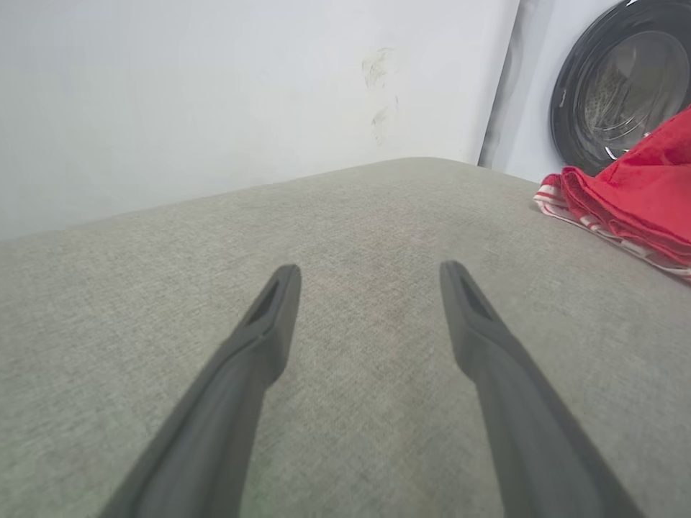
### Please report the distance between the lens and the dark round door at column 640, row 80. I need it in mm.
Approximately 817 mm.

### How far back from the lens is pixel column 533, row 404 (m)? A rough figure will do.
Depth: 0.06 m.

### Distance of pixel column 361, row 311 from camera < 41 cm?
yes

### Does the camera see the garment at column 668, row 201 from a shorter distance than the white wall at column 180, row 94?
yes

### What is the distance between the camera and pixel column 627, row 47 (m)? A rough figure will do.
0.79 m from the camera.

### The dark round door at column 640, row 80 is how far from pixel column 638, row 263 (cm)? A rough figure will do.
I get 91 cm.

